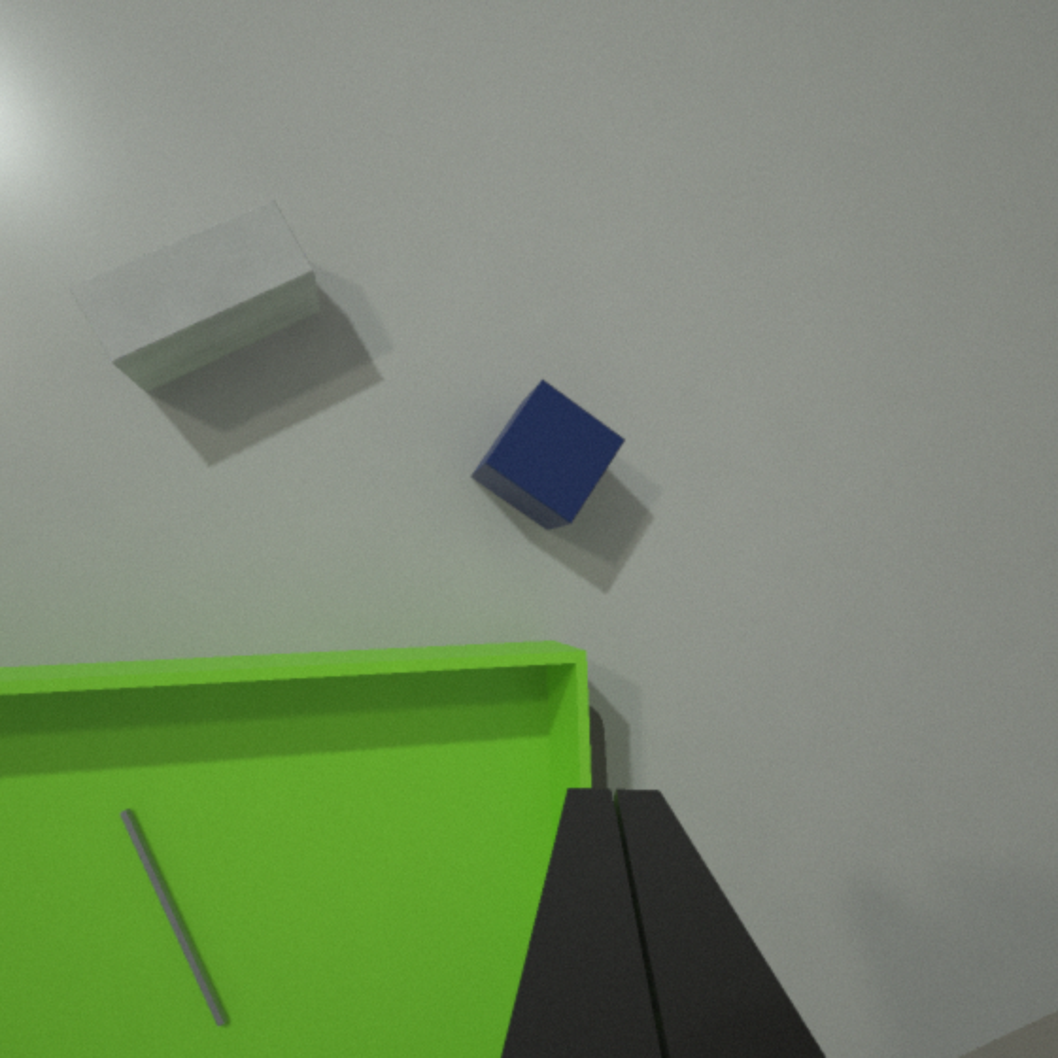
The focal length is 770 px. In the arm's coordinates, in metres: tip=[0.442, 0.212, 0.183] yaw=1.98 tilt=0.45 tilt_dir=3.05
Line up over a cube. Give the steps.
Cube: at (548, 458)
Spot straight below the gripper: (440, 658)
Offset right in the image ≈ 0.032 m
Offset up in the image ≈ 0.074 m
Image right, in the arm's axes = (cos(yaw), sin(yaw)) = (cos(1.98), sin(1.98)) = (-0.398, 0.917)
Image up, in the arm's axes = (-sin(yaw), cos(yaw)) = (-0.917, -0.398)
Move = offset right · image right + offset up · image up = 0.032 · (-0.398, 0.917) + 0.074 · (-0.917, -0.398) = (-0.081, 0.000) m
Target = tip + move = (0.442, 0.212) + (-0.081, 0.000) = (0.361, 0.212) m
Distance to move = √((-0.081)² + 0.000²) = 0.081 m
Lined up already (within 0.02 m)? 0.081 ≥ 0.02, so no
